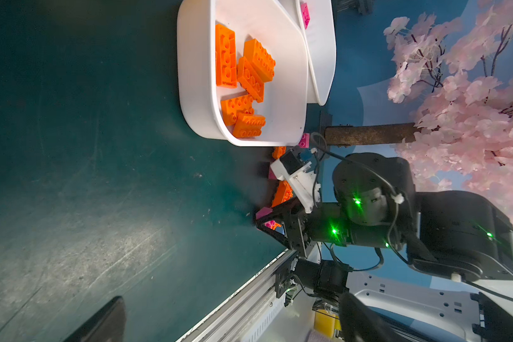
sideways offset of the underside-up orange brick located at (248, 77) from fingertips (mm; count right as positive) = 25
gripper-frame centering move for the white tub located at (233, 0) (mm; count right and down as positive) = (4, -153)
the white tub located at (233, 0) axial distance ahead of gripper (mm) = 240
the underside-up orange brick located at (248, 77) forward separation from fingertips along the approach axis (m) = 0.269
